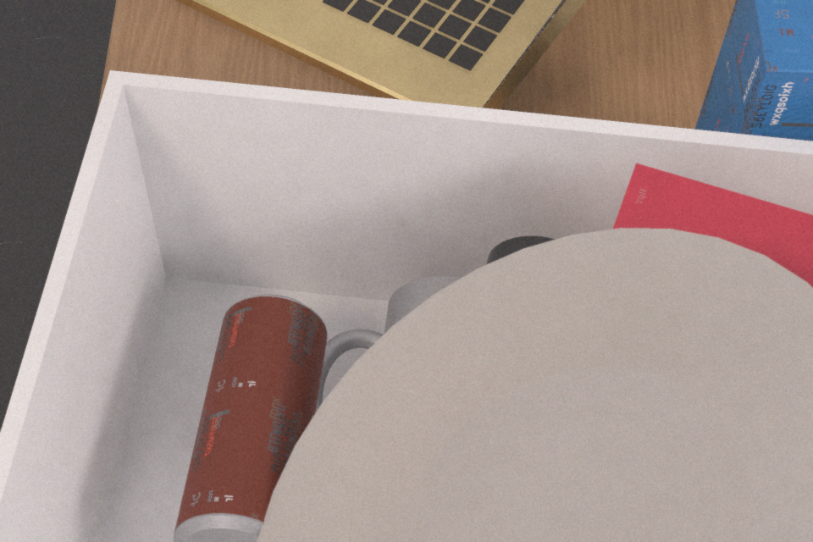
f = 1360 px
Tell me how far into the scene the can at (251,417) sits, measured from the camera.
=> 61.9 centimeters
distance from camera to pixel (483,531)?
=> 54.9 centimeters
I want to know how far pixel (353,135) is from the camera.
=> 65.5 centimeters
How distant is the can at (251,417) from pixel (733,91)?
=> 28.5 centimeters
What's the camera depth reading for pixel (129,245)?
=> 68.9 centimeters
